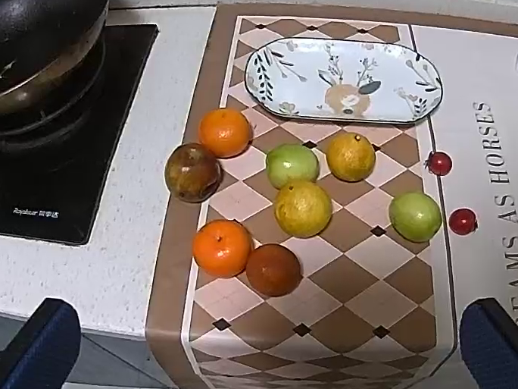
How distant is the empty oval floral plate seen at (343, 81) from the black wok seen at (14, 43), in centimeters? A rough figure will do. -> 52 cm.
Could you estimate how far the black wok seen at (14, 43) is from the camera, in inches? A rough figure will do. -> 26 in.
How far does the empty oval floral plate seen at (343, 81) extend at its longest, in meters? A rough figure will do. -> 0.29 m.
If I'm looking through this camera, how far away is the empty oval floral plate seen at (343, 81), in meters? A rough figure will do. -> 0.66 m.
